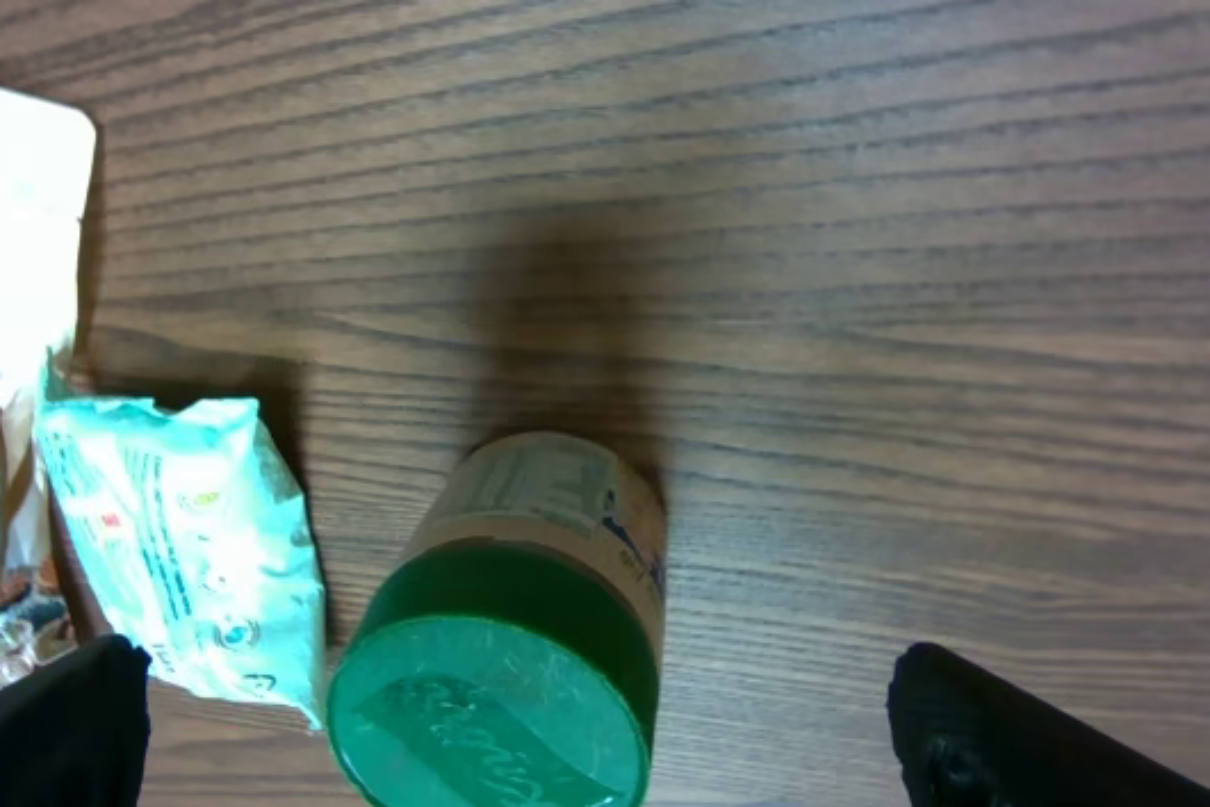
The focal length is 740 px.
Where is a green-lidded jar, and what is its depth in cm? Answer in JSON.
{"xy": [495, 685], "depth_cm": 13.5}
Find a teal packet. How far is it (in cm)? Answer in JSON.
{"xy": [176, 493], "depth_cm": 19.8}
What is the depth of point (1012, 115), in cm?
15.9
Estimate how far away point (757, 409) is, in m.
0.195
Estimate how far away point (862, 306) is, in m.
0.180
